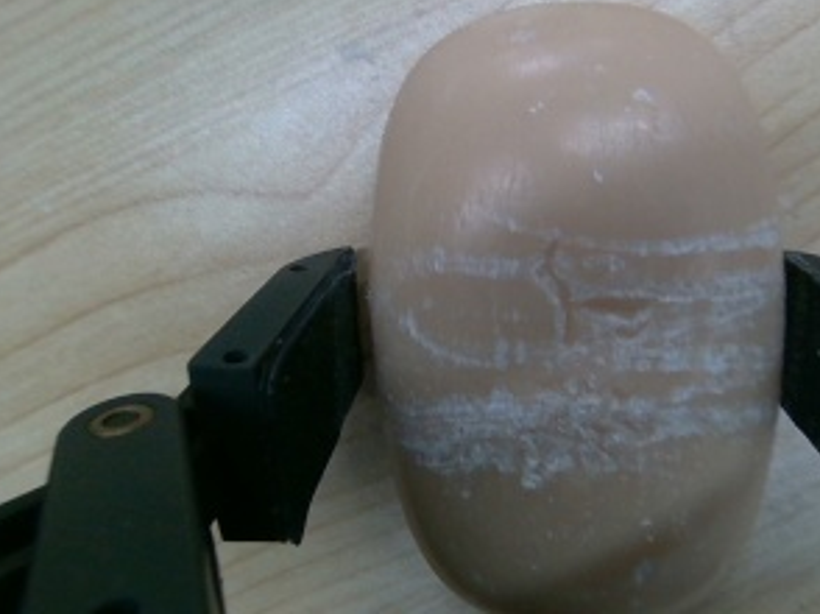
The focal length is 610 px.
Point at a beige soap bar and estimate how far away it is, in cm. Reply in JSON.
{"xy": [578, 252], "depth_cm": 6.9}
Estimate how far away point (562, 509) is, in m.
0.074
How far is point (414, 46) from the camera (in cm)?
9.7
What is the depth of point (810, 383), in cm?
8.0
